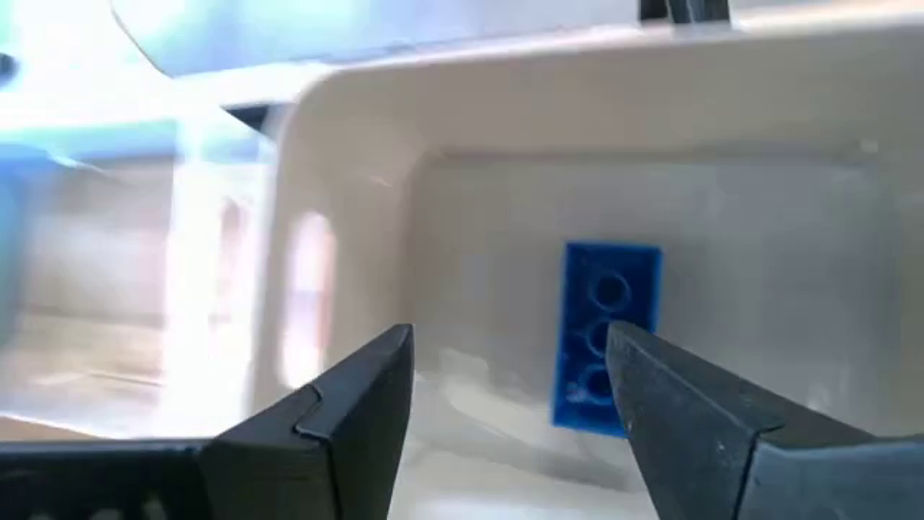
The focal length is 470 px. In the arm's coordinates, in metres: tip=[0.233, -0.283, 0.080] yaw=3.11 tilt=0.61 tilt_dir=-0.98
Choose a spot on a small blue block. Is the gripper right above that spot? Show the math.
Small blue block: pixel (611, 269)
Going straight down, the gripper lands at: (566, 334)
Offset right in the image: about 0.015 m
Offset up in the image: about 0.022 m
Image right, in the arm's axes = (cos(yaw), sin(yaw)) = (cos(3.11), sin(3.11)) = (-1.000, 0.032)
Image up, in the arm's axes = (-sin(yaw), cos(yaw)) = (-0.032, -1.000)
Move = offset right * image right + offset up * image up = 0.015 * (-1.000, 0.032) + 0.022 * (-0.032, -1.000) = (-0.016, -0.022) m
Goal = tip + move = (0.233, -0.283) + (-0.016, -0.022) = (0.217, -0.305) m
Length of the move = sqrt((-0.016)^2 + (-0.022)^2) = 0.027 m
Lined up (within 0.02 m)? 0.027 >= 0.02, so no
